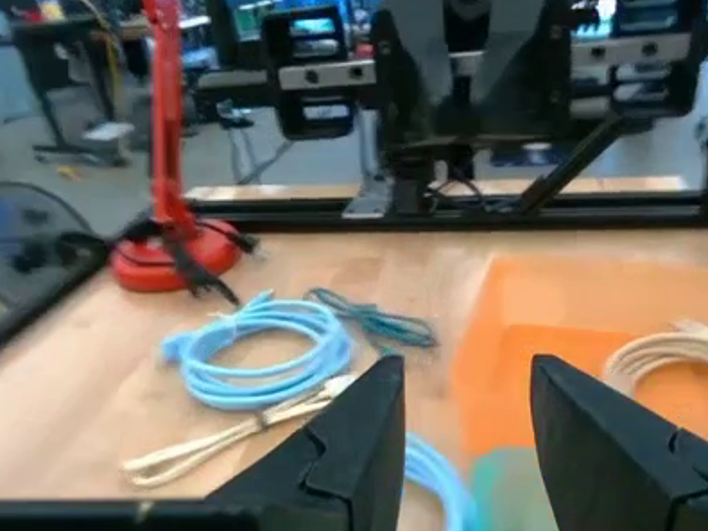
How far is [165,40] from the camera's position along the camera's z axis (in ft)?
2.26

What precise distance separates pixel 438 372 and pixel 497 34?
331 mm

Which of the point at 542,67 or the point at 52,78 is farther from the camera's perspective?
the point at 52,78

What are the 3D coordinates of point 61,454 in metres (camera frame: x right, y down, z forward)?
(-0.222, 0.145, 0.463)

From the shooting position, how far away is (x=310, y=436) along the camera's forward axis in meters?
0.07

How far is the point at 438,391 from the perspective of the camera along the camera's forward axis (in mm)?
469

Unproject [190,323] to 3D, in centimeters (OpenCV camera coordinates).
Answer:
(-16.6, 6.0, 61.6)

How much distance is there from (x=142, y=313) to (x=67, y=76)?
16.341 ft

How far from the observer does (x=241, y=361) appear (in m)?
0.54

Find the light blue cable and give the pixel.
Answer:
(259, 339)

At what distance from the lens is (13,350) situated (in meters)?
0.61

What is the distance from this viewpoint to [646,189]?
2.626ft

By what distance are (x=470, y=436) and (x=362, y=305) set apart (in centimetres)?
20.3

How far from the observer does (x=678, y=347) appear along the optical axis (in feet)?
1.46

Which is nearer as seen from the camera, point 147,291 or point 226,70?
point 147,291

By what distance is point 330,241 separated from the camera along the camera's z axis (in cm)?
76.5

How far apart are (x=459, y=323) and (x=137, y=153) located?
188.30 inches
